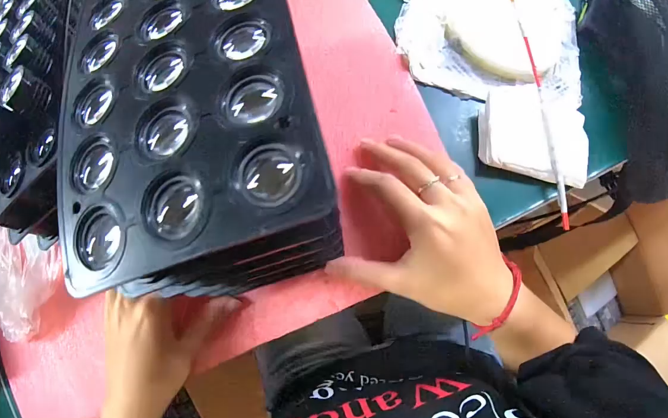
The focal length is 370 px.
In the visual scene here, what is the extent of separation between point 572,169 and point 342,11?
0.847 ft

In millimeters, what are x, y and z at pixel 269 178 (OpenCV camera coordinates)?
(-19, -9, 108)

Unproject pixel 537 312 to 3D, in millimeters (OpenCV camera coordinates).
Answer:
(174, 87, 269)

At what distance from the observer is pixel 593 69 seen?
0.294m

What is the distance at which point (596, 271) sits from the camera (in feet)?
2.464

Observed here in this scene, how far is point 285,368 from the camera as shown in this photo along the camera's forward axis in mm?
508

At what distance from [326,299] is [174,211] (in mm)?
176

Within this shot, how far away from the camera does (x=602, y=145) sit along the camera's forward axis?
0.302m

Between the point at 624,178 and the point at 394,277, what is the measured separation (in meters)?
0.301

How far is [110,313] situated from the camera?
0.216 metres

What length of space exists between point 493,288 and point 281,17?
21.0 centimetres

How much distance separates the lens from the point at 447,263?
22.5cm

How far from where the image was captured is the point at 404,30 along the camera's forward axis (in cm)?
31.8

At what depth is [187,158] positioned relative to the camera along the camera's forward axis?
0.107 m

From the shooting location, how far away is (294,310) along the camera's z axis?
0.260 m

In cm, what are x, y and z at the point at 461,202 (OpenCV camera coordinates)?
(8.5, -0.6, 23.5)
